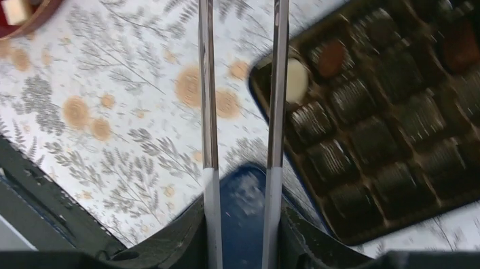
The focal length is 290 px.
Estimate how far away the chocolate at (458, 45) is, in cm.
21.1
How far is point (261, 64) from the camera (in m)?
0.246
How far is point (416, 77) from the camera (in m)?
0.253
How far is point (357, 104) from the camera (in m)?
0.275
